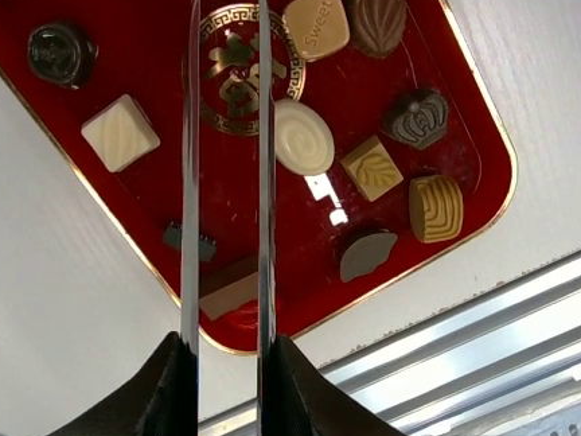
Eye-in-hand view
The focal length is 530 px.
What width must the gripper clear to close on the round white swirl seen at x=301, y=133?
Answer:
1.0 in.
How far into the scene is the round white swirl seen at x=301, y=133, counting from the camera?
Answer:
9.2 in.
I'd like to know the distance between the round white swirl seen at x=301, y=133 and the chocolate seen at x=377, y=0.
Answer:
2.3 in.
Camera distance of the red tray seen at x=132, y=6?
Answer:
8.8 in.
